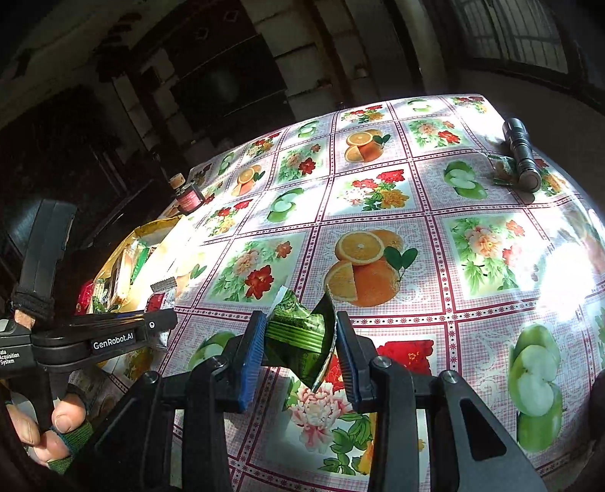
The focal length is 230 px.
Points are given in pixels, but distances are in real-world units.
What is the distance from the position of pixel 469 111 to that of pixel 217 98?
252.2 cm

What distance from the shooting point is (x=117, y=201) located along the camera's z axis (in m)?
2.53

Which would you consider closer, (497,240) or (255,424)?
(255,424)

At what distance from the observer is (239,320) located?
0.20 meters

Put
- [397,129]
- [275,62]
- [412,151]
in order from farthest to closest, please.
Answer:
[275,62] > [397,129] > [412,151]

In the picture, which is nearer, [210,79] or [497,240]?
[497,240]

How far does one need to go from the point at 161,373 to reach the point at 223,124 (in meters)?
2.70

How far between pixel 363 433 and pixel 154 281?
0.33 meters

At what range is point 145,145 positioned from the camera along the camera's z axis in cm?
243.8

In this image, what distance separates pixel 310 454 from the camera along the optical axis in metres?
0.10

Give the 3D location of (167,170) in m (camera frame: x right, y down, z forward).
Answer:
(-1.818, -1.046, 2.684)

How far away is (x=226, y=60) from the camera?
1742mm

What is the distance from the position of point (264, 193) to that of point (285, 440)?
364 millimetres

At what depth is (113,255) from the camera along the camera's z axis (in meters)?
0.37

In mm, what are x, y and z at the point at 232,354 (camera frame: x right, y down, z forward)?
(-26, 41, 79)

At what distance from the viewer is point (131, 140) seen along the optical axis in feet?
7.71

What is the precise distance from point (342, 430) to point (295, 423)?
0.03 m

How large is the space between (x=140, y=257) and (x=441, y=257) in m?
0.38

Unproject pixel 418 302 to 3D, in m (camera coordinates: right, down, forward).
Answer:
(0.084, 0.040, 0.152)

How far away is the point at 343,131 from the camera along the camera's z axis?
0.40 m

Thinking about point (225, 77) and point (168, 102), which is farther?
point (168, 102)

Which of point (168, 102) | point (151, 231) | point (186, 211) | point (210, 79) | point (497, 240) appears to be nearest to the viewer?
point (497, 240)

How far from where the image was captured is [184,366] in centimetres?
17.4
